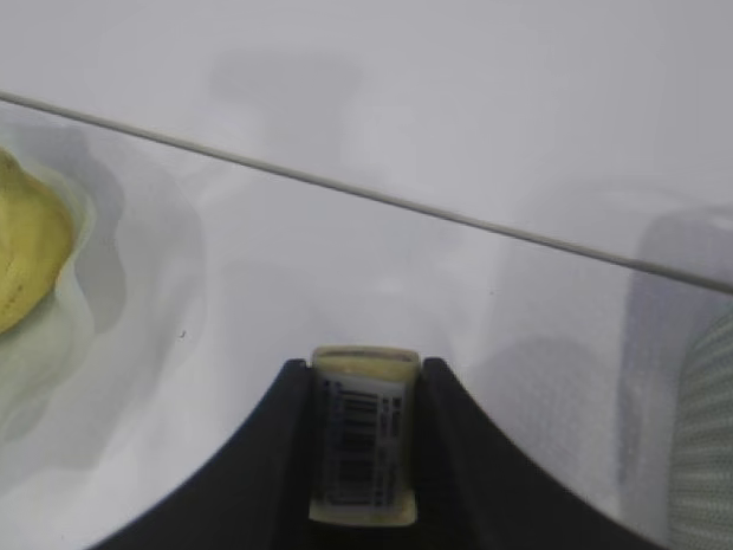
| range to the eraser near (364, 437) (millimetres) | 111 |
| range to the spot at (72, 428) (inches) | 12.1 |
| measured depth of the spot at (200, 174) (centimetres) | 35.7 |
